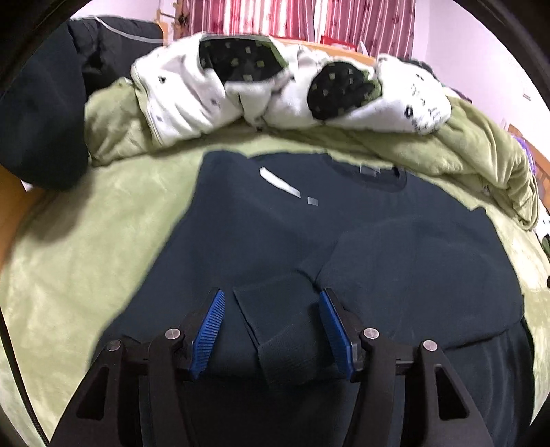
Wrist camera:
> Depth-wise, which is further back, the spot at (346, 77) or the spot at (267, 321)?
The spot at (346, 77).
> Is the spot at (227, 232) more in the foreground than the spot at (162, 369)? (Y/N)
N.
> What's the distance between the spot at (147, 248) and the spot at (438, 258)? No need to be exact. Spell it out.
Thirty-four centimetres.
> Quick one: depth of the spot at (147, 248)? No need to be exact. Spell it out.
Twenty centimetres.
